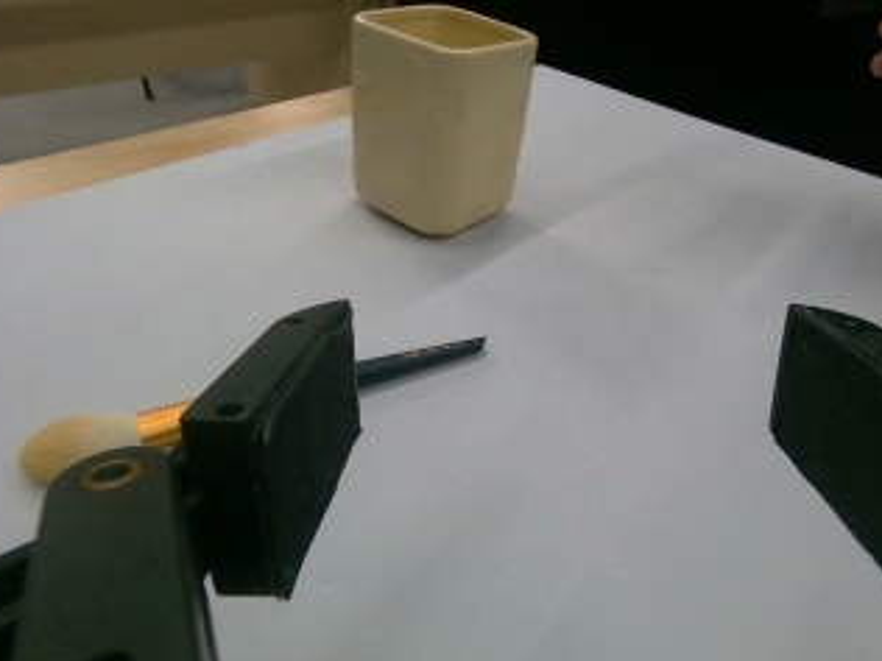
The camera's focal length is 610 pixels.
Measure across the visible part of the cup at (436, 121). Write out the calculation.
Real size ≈ 9.9 cm
Opposite edges: (353, 121), (523, 121)
Size in pixels = 523 - 353 = 170 px
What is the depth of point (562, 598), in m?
0.205
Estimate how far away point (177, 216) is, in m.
0.354
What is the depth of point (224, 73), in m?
2.498
